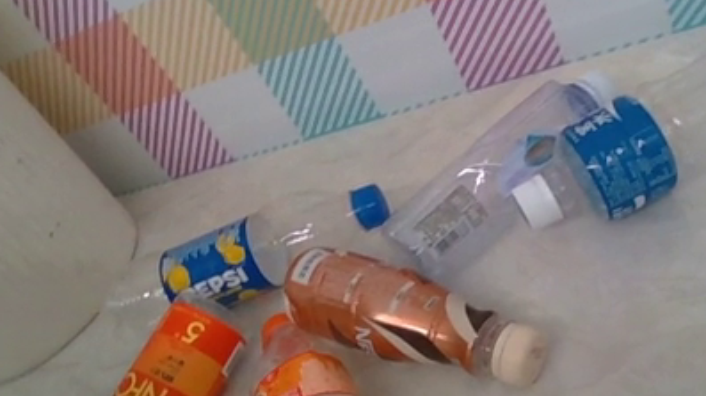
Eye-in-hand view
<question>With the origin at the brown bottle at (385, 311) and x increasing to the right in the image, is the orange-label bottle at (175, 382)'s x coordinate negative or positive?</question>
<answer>negative</answer>
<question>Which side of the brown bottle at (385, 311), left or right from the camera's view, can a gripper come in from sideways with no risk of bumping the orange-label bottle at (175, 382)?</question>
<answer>right</answer>
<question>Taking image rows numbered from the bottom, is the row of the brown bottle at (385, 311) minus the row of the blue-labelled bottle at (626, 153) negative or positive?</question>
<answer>negative</answer>
